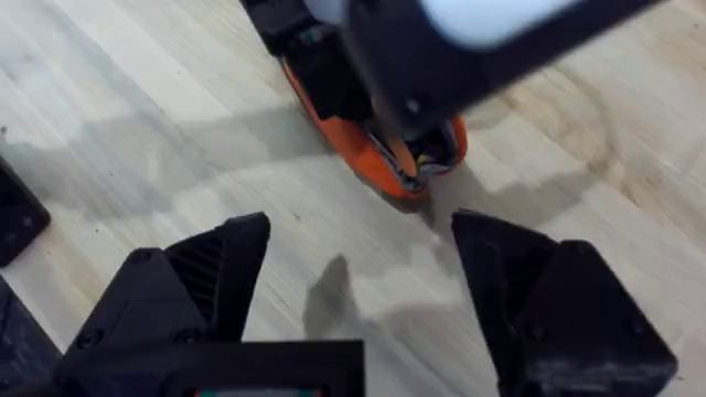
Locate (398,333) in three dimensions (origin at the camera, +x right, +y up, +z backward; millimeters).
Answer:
(35, -122, -348)

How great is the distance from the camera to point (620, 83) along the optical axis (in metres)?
0.374

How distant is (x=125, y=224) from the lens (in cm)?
39.1

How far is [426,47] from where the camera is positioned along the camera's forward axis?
0.069 m

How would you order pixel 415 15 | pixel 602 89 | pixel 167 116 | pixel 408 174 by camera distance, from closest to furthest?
pixel 415 15, pixel 408 174, pixel 602 89, pixel 167 116

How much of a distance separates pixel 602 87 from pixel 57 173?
21.22 inches

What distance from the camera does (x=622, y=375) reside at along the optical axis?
97mm

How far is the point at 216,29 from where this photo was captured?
0.426 metres

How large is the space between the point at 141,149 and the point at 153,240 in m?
0.095

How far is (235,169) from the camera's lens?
39.2 centimetres

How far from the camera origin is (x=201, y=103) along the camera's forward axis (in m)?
0.410

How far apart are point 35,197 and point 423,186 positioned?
383 mm

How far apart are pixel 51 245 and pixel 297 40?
1.180 feet

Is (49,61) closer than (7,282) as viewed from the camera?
No

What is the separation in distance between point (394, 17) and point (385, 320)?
315 millimetres

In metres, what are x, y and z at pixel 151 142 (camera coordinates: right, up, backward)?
(-0.208, 0.050, -0.406)

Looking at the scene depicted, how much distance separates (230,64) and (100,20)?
0.163 metres

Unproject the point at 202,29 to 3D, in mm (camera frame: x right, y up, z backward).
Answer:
(-165, 174, -428)

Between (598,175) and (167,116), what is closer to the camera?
(598,175)

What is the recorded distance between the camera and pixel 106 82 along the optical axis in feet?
1.394

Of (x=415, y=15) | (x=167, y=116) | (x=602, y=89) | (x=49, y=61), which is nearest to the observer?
(x=415, y=15)

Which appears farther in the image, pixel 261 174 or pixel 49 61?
pixel 49 61

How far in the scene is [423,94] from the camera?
0.070 m
